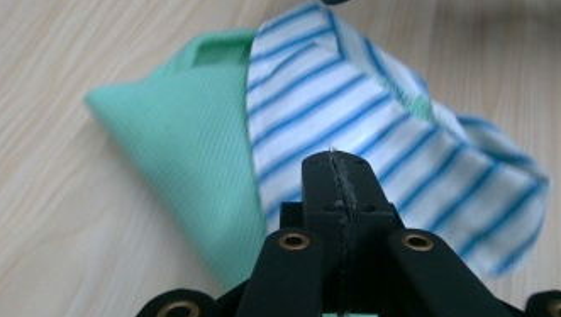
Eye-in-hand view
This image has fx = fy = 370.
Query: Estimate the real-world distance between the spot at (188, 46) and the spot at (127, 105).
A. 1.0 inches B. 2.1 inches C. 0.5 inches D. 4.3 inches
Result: B. 2.1 inches
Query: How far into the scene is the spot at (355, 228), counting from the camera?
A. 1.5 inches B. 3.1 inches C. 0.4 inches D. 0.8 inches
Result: B. 3.1 inches
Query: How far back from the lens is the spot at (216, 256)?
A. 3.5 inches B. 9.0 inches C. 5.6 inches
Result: C. 5.6 inches
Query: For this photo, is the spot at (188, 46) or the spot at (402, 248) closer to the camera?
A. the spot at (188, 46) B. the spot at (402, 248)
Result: B. the spot at (402, 248)
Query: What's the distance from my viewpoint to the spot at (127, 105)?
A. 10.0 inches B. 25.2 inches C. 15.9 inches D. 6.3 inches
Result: D. 6.3 inches
